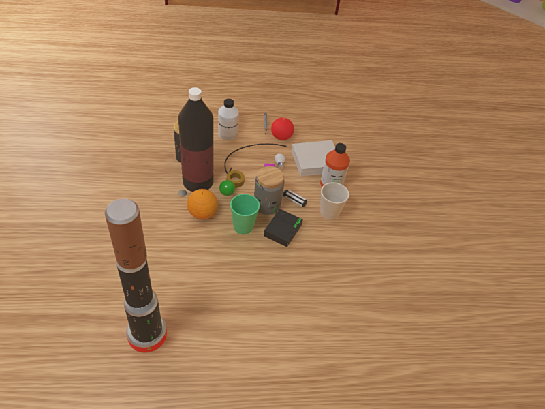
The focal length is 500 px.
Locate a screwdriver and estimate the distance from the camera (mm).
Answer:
[295,198], 1386 mm

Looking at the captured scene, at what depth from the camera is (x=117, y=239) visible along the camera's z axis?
80.7 centimetres

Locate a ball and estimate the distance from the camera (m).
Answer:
[227, 187], 1.366 m

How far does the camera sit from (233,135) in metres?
1.542

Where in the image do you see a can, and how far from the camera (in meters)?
(144, 320), 0.984 meters

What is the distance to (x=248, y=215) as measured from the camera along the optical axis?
1240mm

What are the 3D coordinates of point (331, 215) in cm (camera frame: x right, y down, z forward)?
(16.0, 3.1, 135.6)

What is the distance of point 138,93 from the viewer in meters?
1.665

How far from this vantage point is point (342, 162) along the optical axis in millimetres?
1365

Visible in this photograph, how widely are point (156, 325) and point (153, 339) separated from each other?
0.152ft

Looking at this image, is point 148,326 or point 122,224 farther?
point 148,326

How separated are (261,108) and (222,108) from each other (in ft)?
0.703

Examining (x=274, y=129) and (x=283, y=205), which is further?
(x=274, y=129)

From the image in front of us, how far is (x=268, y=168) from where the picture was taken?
4.313ft

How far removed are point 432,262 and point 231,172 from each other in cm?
60.5

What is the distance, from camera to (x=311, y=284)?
1230 millimetres

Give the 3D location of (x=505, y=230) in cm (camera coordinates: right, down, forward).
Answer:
(65.7, 7.2, 140.6)

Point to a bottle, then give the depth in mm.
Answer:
(228, 120), 1493 mm

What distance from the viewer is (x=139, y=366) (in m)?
1.058

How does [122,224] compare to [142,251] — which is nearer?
[122,224]

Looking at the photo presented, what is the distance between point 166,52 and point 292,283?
106.6 cm
